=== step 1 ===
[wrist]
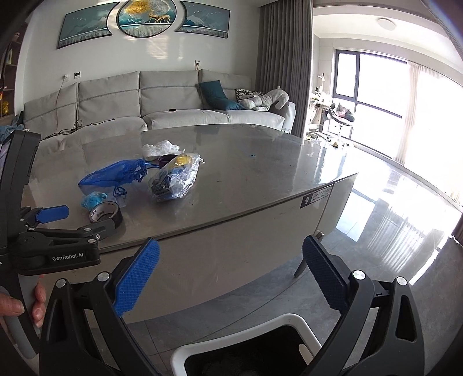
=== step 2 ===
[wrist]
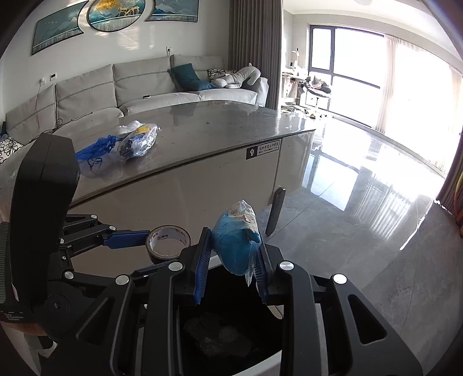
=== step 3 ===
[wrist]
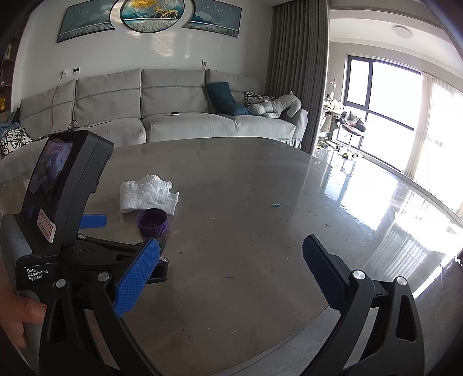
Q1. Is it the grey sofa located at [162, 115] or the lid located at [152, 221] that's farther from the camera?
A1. grey sofa

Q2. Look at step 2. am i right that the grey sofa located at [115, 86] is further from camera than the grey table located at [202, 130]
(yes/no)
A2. Yes

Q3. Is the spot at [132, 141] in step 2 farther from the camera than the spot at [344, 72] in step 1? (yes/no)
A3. No

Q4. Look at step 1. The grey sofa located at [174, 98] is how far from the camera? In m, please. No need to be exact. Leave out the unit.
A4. 1.7

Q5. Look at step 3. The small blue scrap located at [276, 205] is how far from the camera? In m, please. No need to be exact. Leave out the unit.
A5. 0.3

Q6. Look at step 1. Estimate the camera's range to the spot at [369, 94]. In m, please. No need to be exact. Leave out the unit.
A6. 2.3

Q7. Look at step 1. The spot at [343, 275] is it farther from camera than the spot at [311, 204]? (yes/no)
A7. No

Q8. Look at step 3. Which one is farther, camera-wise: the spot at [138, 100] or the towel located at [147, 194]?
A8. spot at [138, 100]

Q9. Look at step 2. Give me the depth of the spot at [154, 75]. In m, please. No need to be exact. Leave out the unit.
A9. 1.6

